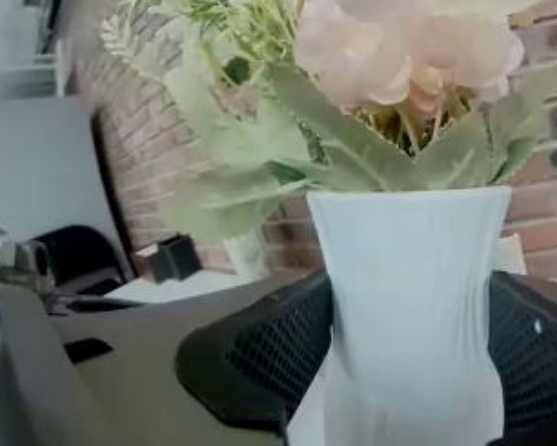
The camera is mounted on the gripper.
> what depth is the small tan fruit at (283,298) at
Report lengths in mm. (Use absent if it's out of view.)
absent
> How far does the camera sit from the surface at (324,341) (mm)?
104
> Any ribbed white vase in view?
yes
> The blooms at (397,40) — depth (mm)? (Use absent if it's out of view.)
60
